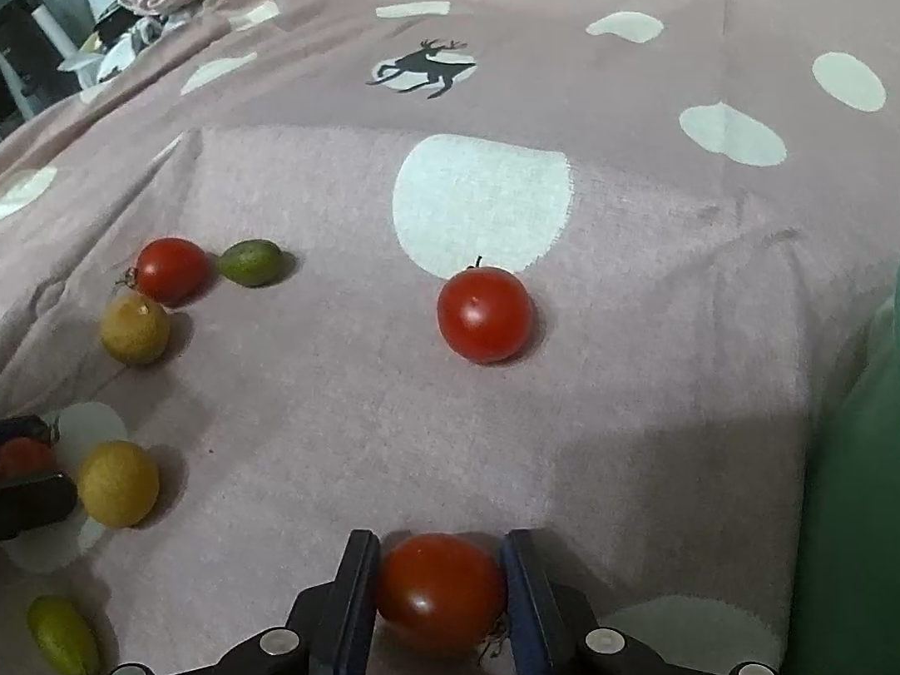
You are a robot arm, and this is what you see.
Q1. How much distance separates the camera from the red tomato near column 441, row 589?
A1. 0.102 m

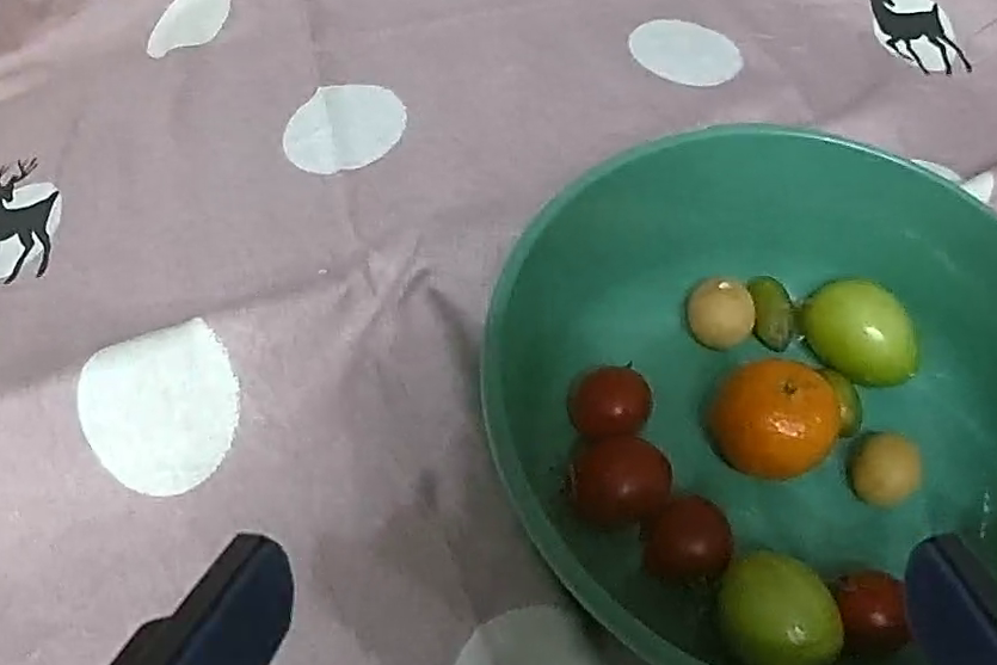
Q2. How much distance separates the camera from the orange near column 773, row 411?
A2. 0.238 m

